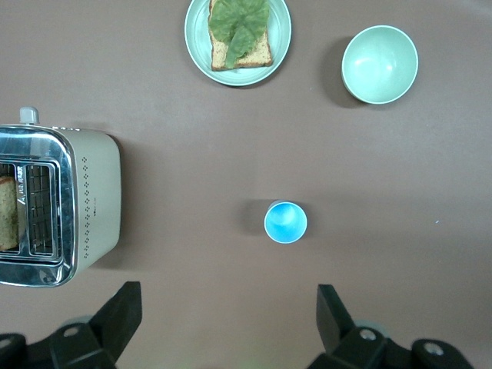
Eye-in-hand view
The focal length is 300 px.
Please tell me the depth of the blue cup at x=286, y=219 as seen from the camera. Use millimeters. 605
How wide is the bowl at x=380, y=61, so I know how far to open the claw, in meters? 0.132
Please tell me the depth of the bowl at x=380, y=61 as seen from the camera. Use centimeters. 56.7
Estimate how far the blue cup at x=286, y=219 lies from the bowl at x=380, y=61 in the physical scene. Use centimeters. 35.5
